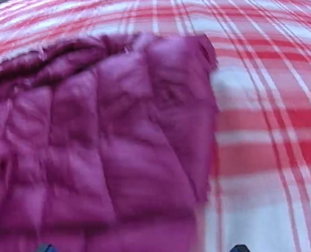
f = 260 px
depth of pixel column 45, row 151
Roughly is fine. Reply in plain English.

183 mm, roughly.

Pixel column 51, row 76 or pixel column 226, row 18: which one is farther away from the camera? Reply in plain English.

I'd go with pixel column 226, row 18.

Pixel column 45, row 151 is how far from pixel column 190, row 1? Roughly is fine. Reply in plain English.

The distance is about 452 mm.

Tell me how far it is between pixel column 51, row 76 and pixel column 283, row 207. Roughly is fine. Reply in plain English.

Close to 239 mm.

Distance from pixel column 226, row 18 to pixel column 286, row 160? Roughly is fine. Reply in plain English.

approx 313 mm

